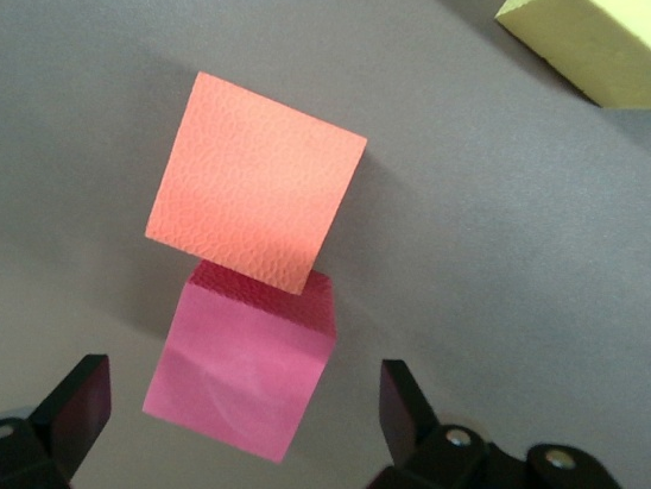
<question>If I want to set a napkin beside the orange block at (259, 173) on the side facing the yellow block at (581, 7), which side of the orange block at (259, 173) is that in the image, right or left?</question>
<answer>right</answer>
<question>Which side of the orange block at (259, 173), right or left in the camera view, faces away from the yellow block at (581, 7)?</question>
<answer>left</answer>
<question>If the image is covered over from the top downward, is the orange block at (259, 173) hidden before the yellow block at (581, 7)?</question>
<answer>no</answer>
